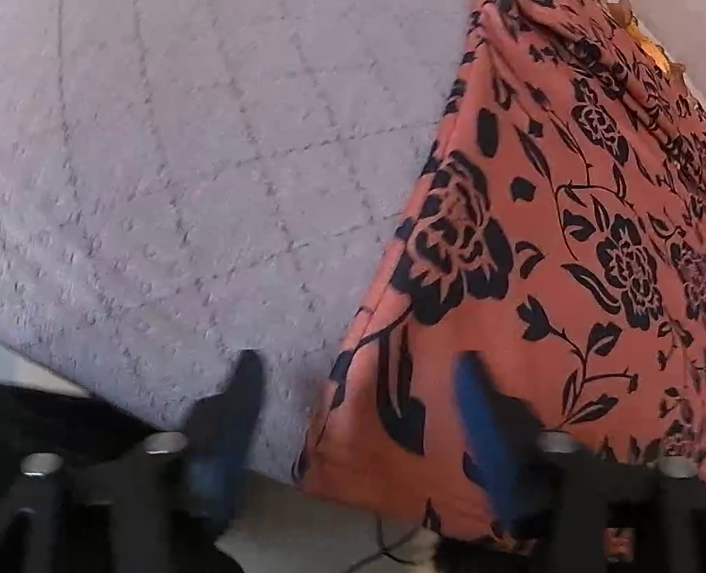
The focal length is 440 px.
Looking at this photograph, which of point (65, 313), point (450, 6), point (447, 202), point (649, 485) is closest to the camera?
point (649, 485)

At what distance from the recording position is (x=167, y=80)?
5.86 inches

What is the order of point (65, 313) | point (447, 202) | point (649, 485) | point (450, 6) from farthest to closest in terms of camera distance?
1. point (450, 6)
2. point (447, 202)
3. point (65, 313)
4. point (649, 485)

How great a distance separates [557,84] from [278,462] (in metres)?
0.268

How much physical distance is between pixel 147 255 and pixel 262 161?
0.056 metres

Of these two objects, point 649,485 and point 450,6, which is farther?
point 450,6

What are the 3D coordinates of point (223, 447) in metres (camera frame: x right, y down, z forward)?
(-0.026, 0.032, 0.080)

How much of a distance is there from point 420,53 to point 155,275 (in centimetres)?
17.3

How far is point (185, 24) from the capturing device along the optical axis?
0.510ft

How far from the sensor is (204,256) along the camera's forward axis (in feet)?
0.469

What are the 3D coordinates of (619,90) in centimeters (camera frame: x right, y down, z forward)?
(22.1, -15.7, 28.2)

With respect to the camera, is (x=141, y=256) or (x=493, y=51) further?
(x=493, y=51)

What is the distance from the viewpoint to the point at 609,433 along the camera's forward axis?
0.575ft

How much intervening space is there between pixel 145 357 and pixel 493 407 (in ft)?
0.347

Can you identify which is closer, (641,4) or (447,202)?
(447,202)

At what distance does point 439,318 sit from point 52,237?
14.0cm

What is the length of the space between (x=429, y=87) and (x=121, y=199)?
0.510ft

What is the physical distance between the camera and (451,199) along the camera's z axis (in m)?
0.167

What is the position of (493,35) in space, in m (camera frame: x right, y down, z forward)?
(0.084, -0.149, 0.219)

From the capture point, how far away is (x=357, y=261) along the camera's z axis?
16.5 centimetres

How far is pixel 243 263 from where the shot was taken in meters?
0.148

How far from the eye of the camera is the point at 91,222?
129mm

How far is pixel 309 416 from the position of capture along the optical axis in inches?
5.76
